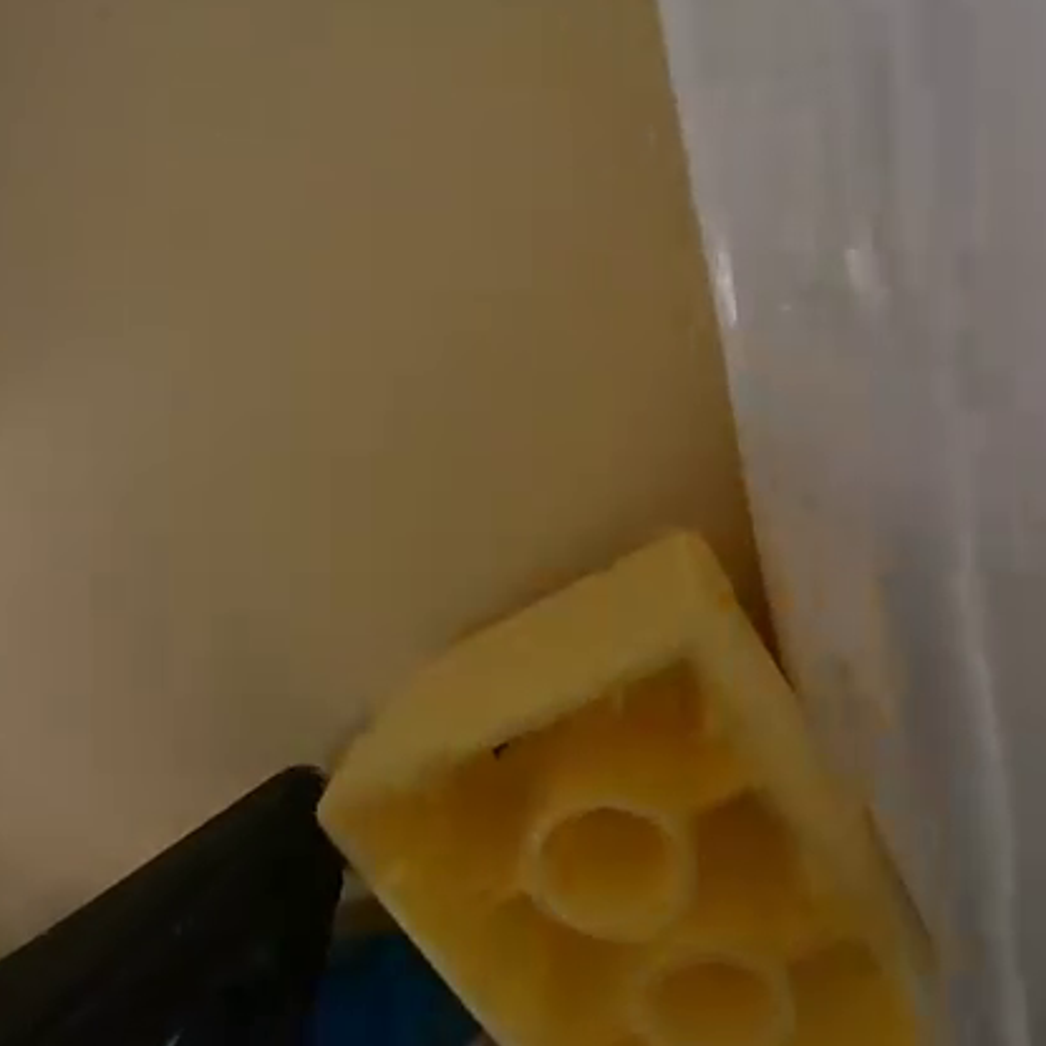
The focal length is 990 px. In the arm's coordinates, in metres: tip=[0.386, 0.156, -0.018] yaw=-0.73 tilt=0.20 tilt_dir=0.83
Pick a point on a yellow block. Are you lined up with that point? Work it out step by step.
Yellow block: pixel (611, 916)
Spot straight below the gripper: (679, 817)
Gap right in the picture ~ -0.005 m
Gap up in the picture ~ 0.007 m, after correcting for the viewing angle (in raw pixels, the point is below the landing spot)
Picture right, in the arm's axes = (cos(yaw), sin(yaw)) = (cos(-0.73), sin(-0.73)) = (0.745, -0.667)
Picture up, in the arm's axes = (-sin(yaw), cos(yaw)) = (0.667, 0.745)
Move = gap right * picture right + gap up * picture up = -0.005 * (0.745, -0.667) + 0.007 * (0.667, 0.745) = (0.001, 0.009) m
Target = tip + move = (0.386, 0.156) + (0.001, 0.009) = (0.387, 0.165) m
Distance to move = sqrt(0.001**2 + 0.009**2) = 0.009 m
Lined up (within 0.02 m)? 0.009 < 0.02, so yes
